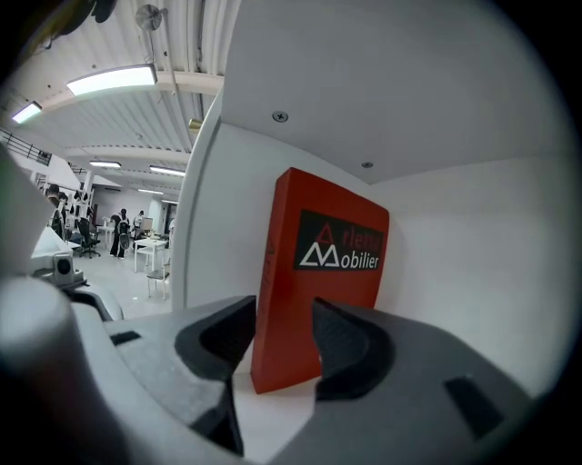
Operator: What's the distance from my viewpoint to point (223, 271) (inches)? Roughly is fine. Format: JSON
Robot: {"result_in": 5}
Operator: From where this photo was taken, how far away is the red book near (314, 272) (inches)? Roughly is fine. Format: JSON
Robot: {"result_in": 5}
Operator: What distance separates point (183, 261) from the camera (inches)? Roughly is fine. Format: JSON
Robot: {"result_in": 4}
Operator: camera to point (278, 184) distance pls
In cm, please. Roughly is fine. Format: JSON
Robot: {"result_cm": 14}
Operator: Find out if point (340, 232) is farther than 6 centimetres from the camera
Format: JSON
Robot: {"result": true}
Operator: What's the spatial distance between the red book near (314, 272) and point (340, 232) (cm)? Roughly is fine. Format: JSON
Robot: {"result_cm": 5}
